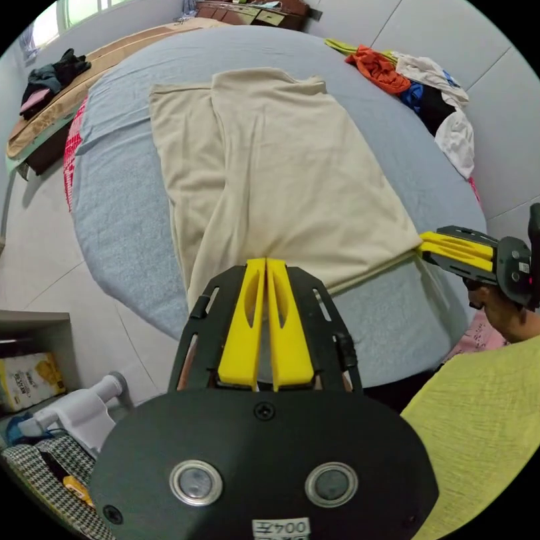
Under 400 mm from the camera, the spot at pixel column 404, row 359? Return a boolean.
true
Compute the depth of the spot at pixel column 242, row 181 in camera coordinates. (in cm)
18.3 cm
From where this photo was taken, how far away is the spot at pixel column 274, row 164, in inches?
7.9 in
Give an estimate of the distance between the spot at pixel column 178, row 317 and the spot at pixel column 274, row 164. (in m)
0.197 m
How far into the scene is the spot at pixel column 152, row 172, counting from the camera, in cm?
17.9 cm
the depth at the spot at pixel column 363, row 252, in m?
0.208 m
